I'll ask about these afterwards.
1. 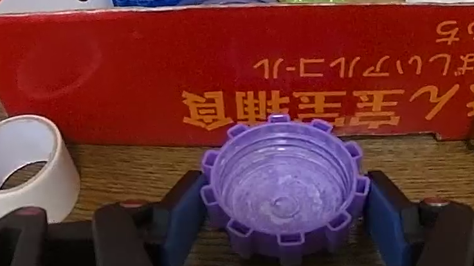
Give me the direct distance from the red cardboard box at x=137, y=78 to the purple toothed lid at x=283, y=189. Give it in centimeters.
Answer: 7.1 cm
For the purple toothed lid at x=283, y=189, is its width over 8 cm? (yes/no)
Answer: no
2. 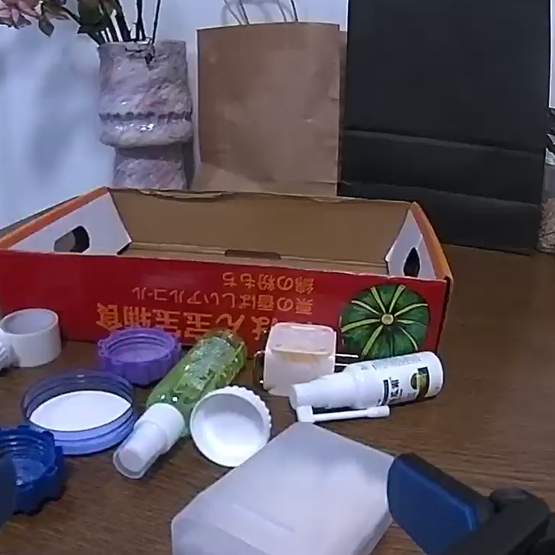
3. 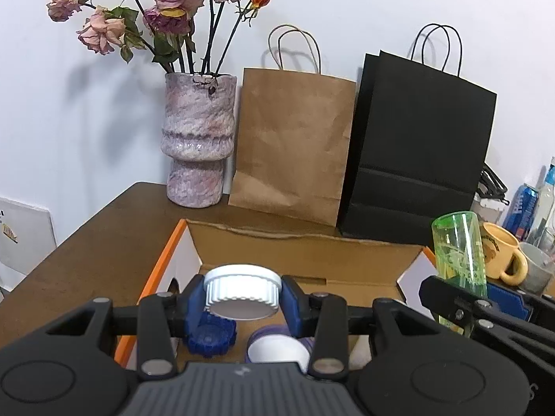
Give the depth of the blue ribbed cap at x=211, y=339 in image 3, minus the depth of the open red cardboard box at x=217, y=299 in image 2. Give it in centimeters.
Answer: -12.5 cm
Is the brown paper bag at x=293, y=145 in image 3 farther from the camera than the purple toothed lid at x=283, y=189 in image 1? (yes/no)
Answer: yes
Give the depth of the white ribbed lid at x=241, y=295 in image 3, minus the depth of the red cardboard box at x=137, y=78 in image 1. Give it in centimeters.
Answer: -4.8 cm
